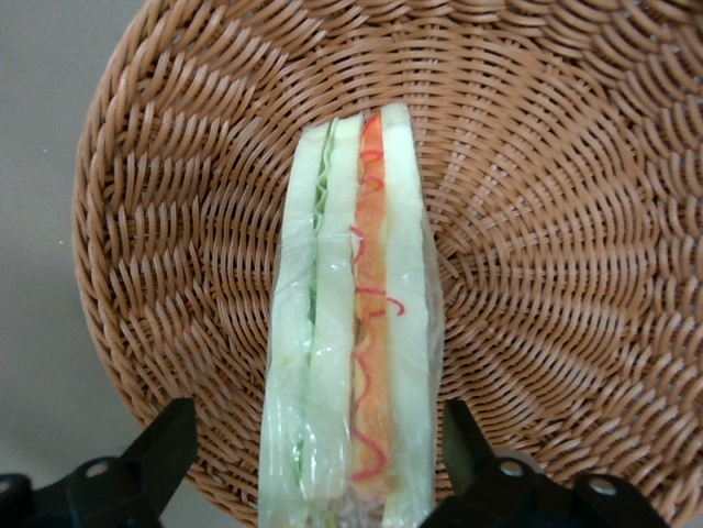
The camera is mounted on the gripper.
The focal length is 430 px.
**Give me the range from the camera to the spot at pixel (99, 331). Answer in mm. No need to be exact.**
I'd estimate 193 mm.

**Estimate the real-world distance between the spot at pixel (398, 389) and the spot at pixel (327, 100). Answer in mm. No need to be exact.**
Around 133 mm, point to point.

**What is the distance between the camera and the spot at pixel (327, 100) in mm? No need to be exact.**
That's 191 mm.

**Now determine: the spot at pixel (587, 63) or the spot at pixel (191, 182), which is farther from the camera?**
The spot at pixel (191, 182) is further away.

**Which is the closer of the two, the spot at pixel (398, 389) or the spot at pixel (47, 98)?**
Closer: the spot at pixel (398, 389)

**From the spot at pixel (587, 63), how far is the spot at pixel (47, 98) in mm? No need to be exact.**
That's roughly 258 mm.

